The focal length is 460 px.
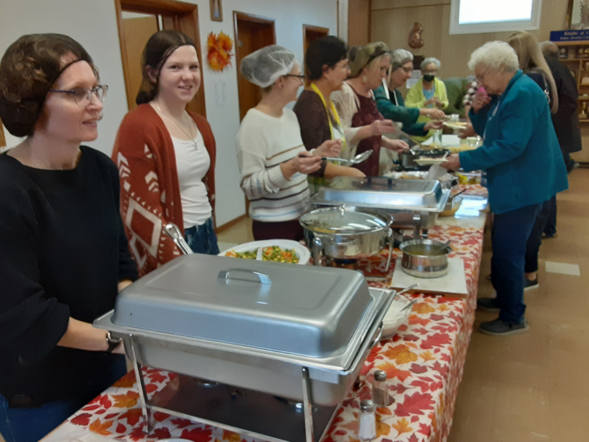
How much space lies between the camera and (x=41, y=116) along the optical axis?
0.74 metres

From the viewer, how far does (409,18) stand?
604 centimetres

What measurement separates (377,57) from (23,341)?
1.88m

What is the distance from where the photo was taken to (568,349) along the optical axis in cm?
203

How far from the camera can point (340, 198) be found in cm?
155

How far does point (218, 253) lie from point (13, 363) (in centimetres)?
76

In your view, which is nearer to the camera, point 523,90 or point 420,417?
point 420,417

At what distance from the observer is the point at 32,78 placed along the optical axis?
707 mm

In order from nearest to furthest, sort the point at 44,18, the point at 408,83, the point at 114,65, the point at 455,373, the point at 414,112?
the point at 455,373
the point at 44,18
the point at 114,65
the point at 414,112
the point at 408,83

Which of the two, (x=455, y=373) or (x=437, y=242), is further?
(x=437, y=242)

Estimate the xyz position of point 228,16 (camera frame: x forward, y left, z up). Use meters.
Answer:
(3.48, 0.50, 1.56)

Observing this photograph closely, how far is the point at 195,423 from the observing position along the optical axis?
2.51 ft

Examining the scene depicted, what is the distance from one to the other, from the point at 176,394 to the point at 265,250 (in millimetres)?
607

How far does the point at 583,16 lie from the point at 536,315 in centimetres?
466

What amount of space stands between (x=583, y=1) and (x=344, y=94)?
15.9 feet

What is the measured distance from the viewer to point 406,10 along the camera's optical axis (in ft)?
19.8

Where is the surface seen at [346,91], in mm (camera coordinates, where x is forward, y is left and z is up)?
(2101, -237, 592)

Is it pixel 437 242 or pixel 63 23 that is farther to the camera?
pixel 63 23

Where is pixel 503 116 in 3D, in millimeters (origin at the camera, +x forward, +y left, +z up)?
(1806, -816, 409)

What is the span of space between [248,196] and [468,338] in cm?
86

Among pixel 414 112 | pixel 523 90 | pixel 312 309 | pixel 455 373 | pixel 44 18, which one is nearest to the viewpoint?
pixel 312 309

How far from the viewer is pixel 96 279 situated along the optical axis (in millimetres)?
853

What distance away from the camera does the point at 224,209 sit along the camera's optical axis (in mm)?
3719
